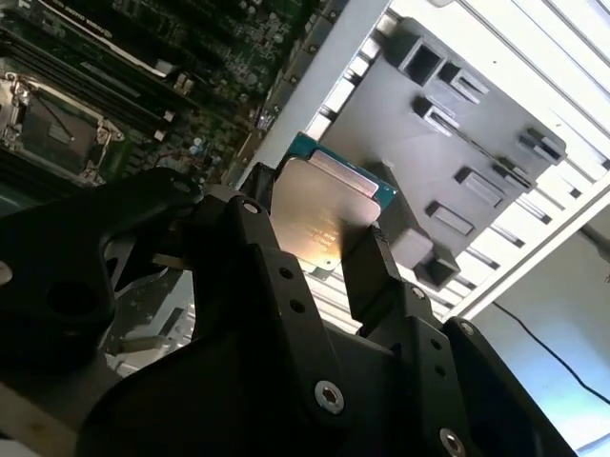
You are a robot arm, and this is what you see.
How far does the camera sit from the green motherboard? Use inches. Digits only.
12.9
